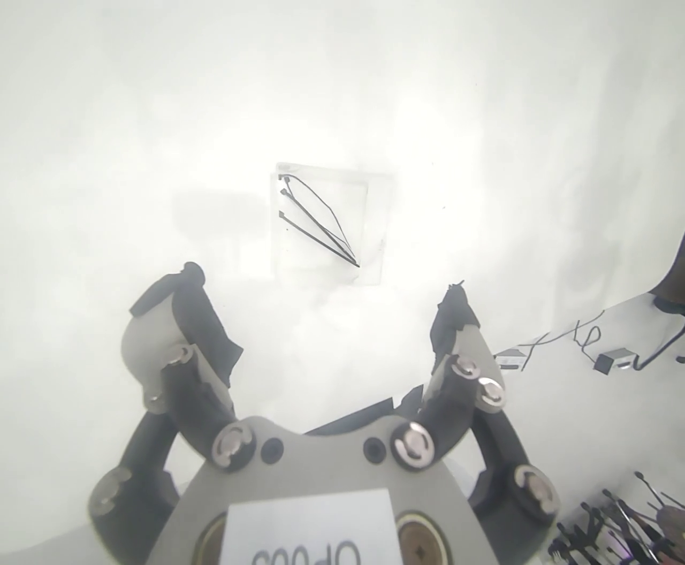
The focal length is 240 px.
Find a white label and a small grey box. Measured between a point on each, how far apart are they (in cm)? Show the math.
White label: pixel (310, 526), depth ≈ 4.7 cm
Small grey box: pixel (613, 361), depth ≈ 156.0 cm
Difference in the image plane ≈ 192.1 cm
Depth difference = 156.0 - 4.7 = 151.3 cm
Straight-line distance = √(difference in the image plane² + depth difference²) = √(192.1² + 151.3²) = 244.5 cm
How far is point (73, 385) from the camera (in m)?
0.21
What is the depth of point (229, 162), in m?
0.20
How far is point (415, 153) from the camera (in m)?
0.23
